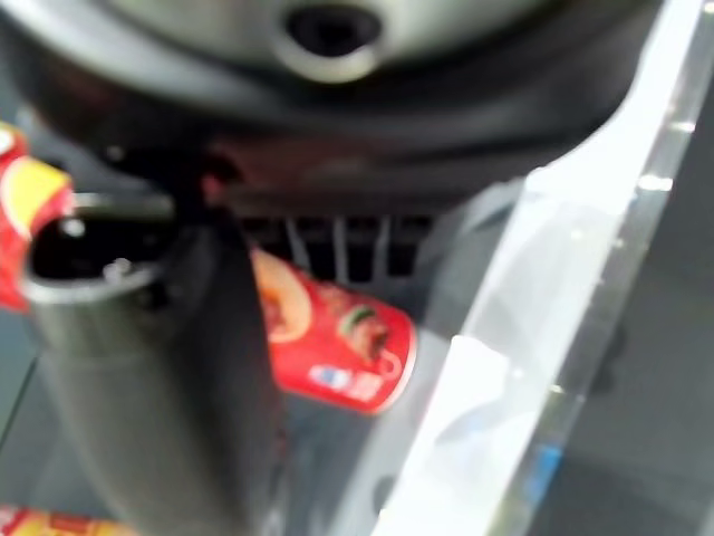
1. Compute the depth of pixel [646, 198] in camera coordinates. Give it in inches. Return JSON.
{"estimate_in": 4.9}
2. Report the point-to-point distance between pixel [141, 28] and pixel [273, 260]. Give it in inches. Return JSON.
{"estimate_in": 4.7}
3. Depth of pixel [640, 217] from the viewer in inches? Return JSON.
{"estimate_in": 5.0}
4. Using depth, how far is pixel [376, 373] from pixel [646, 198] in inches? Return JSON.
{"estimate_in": 5.2}
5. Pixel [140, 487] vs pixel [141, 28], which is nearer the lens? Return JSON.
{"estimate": "pixel [141, 28]"}
